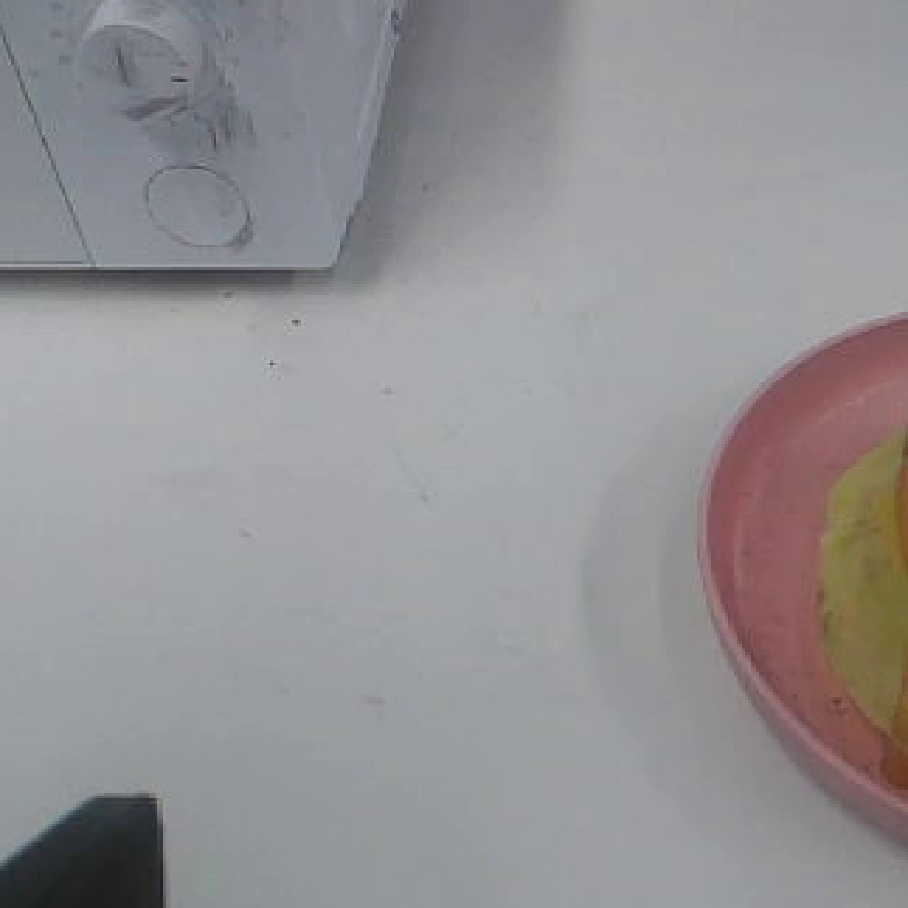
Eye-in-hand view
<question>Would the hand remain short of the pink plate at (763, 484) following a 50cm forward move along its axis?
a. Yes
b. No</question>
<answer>b. No</answer>
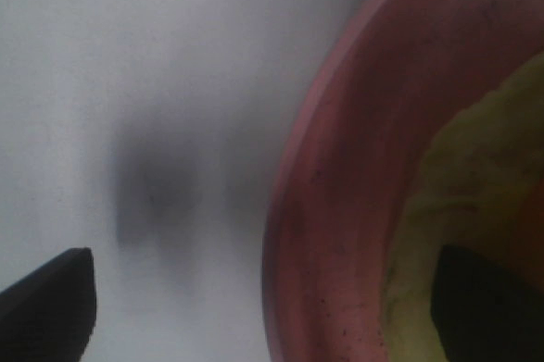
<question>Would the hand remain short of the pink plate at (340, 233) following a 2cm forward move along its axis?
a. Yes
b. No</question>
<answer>b. No</answer>
